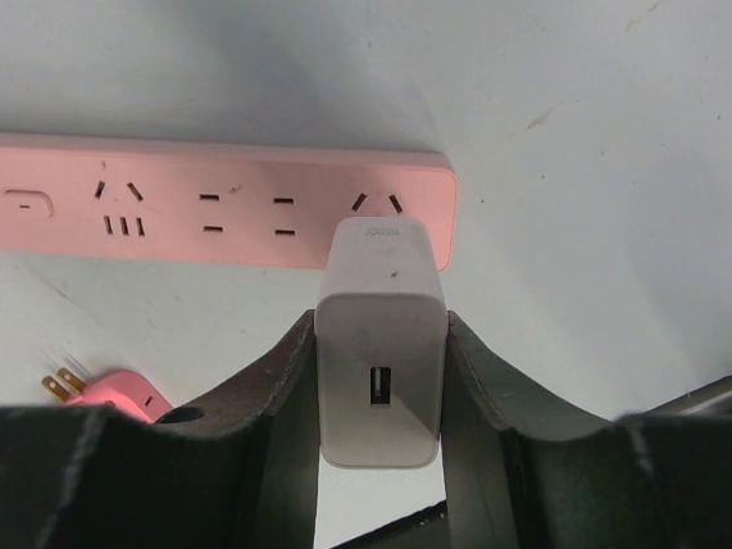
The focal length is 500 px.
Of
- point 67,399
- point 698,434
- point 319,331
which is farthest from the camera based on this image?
point 67,399

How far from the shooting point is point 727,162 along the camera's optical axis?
0.635 ft

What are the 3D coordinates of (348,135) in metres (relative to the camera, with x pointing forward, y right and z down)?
(0.202, -0.007, -0.056)

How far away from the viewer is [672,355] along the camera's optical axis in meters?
0.237

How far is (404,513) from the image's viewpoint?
0.302 meters

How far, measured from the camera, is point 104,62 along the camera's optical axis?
199 mm

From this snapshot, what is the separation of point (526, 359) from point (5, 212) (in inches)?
9.17

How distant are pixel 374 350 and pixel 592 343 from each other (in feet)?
0.530

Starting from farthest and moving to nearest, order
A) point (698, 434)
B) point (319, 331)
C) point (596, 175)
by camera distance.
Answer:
1. point (596, 175)
2. point (319, 331)
3. point (698, 434)

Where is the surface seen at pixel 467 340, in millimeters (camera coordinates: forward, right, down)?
(117, 24, 15)

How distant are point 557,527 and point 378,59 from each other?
0.174 m

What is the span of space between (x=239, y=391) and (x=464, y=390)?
41 mm

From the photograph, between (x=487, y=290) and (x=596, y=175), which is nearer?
(x=596, y=175)

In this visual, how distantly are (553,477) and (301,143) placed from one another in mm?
180

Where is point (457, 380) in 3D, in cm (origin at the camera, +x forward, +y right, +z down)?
(10.3, 1.9, 2.2)

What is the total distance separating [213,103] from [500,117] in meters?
0.114

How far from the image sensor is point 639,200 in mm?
204

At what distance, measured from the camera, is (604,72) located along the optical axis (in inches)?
7.19

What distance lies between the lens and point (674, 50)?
0.177 meters

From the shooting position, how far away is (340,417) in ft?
0.406

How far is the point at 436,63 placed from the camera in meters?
0.187

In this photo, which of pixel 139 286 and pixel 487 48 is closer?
pixel 487 48

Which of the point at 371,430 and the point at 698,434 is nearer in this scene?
the point at 698,434
